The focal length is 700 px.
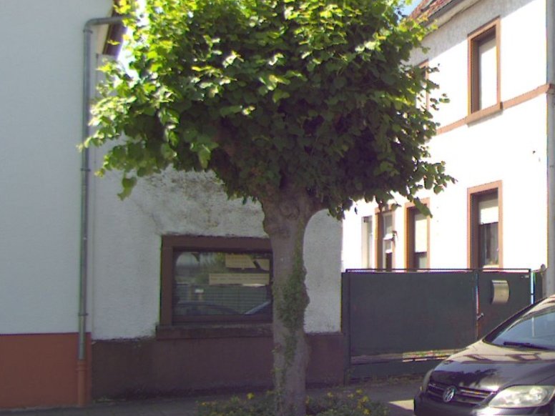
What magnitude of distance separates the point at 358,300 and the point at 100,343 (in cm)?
379

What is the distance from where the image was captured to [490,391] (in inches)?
209

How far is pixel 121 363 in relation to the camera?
9.57m

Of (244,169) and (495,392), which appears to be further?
(244,169)

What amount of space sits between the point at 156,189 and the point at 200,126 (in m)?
3.52

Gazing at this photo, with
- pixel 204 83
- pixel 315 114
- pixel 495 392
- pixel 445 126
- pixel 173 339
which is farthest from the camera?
pixel 445 126

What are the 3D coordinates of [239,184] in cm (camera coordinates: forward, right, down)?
(722, -35, -22)

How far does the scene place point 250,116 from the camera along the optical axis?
6831 mm

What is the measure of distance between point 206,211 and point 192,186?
14.5 inches

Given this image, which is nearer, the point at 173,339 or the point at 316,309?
the point at 173,339

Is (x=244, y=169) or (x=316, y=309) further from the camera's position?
(x=316, y=309)

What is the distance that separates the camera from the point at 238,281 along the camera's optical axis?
10.5 metres

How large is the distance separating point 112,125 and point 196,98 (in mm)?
755

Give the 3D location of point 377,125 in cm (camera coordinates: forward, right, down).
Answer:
(705, 100, -79)

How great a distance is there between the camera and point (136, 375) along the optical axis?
31.6 ft

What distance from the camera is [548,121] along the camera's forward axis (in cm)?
1227

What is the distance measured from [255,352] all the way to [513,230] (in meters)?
5.65

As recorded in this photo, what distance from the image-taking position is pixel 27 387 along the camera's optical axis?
9234mm

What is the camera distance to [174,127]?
20.9 feet

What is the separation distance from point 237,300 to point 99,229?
212cm

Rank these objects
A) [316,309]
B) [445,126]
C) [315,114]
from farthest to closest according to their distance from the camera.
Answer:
[445,126] > [316,309] > [315,114]

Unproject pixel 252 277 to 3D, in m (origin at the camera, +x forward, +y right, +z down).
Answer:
(10.52, -0.34, 0.99)

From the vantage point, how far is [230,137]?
7.09m
